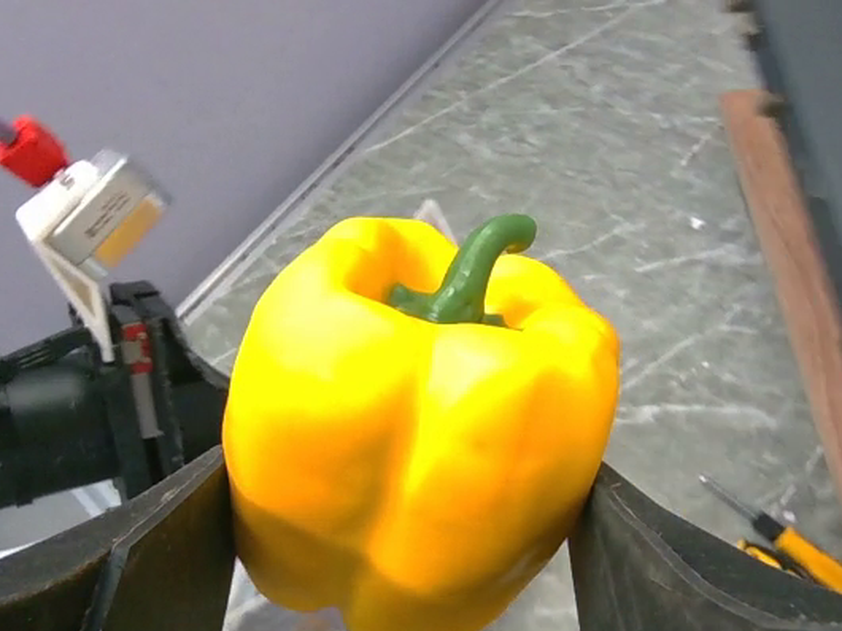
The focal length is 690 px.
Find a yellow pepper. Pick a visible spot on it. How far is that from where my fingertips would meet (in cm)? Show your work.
Where the fingertips would meet: pixel (405, 465), depth ≈ 14.9 cm
Yellow pepper: pixel (426, 372), depth ≈ 10.4 cm
Ahead = object depth − fingertip depth = 10.4 − 14.9 = -4.5 cm
Right of the fingertips ≈ 0.5 cm
Down from the fingertips ≈ -2.0 cm
Distance = √(ahead² + right² + down²) = √((-4.5)² + 0.5² + (-2.0)²) = 4.9 cm
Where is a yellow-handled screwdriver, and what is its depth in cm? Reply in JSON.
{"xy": [809, 557], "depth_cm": 44.9}
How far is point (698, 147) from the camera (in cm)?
62.7
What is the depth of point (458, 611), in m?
0.127
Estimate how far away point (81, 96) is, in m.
0.540
